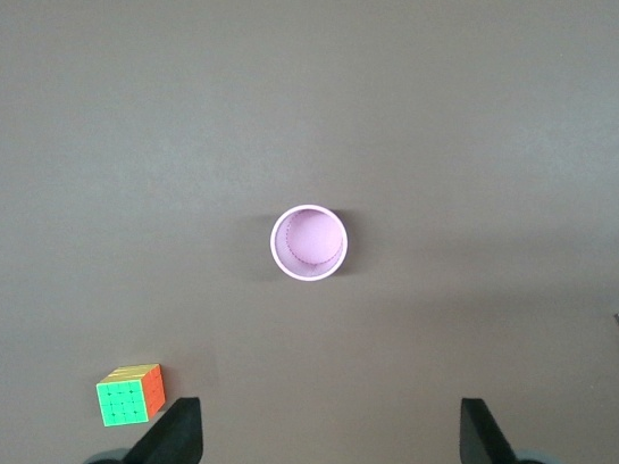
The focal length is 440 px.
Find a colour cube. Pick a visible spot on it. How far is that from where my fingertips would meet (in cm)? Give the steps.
Where the fingertips would meet: at (331, 426), depth ~ 16.4 cm
Colour cube: at (132, 391), depth ~ 57.2 cm
Ahead = object depth - fingertip depth = 57.2 - 16.4 = 40.8 cm
Right of the fingertips ~ -28.6 cm
Down from the fingertips ~ 11.1 cm
Total distance = sqrt(ahead**2 + right**2 + down**2) = sqrt(40.8**2 + (-28.6)**2 + 11.1**2) = 51.0 cm
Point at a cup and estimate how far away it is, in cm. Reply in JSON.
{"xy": [308, 240], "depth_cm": 60.4}
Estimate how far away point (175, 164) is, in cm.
59.2
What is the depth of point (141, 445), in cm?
11.8
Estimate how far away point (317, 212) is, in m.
0.598
